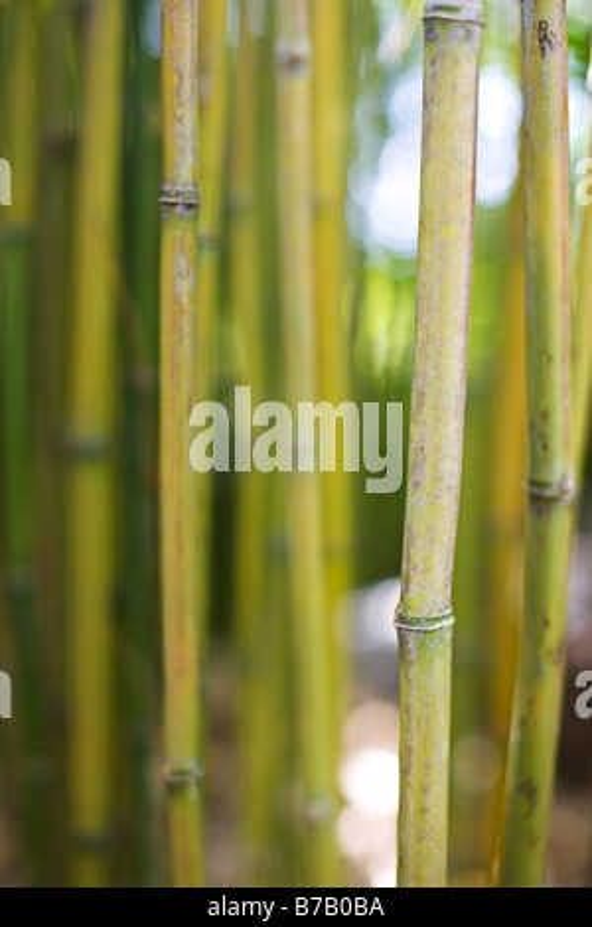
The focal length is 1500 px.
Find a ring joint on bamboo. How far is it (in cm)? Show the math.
Pixel: (423, 622)
Opposite edges: (393, 622), (454, 620)
Apparent size = √((454 - 393)² + (622 - 620)²) = 61 px
True size ≈ 3.8 cm
Distance = focal length · true size / apparent size = 1500 · 3.8 / 61 = 93.4 cm
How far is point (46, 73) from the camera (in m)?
1.272
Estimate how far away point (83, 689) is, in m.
1.290
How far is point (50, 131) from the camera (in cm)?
128.0
